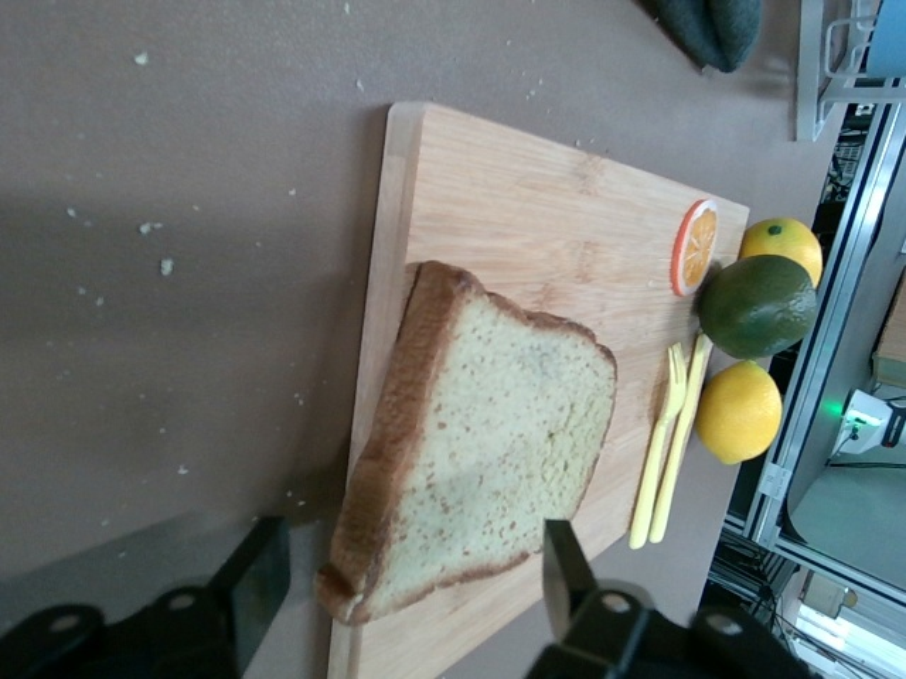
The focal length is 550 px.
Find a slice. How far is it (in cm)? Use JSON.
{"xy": [697, 236], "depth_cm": 32.1}
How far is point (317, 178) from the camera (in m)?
0.155
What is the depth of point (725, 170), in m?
0.379
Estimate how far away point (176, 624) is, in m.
0.103
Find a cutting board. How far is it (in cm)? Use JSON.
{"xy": [564, 229], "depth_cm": 22.7}
